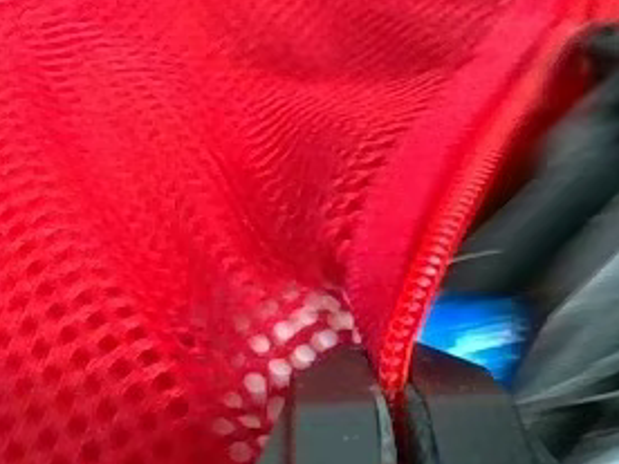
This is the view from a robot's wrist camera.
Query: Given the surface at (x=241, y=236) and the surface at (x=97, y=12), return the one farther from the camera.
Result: It's the surface at (x=97, y=12).
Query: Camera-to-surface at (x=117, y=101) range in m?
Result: Somewhere near 0.150m.
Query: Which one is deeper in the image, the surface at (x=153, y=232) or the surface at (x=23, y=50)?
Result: The surface at (x=23, y=50) is deeper.
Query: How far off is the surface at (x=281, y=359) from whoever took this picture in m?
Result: The camera is 0.111m from the surface at (x=281, y=359).
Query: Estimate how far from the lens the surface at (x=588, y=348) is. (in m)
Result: Around 0.106m.
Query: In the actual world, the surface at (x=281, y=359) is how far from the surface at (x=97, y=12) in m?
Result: It's about 0.089m.
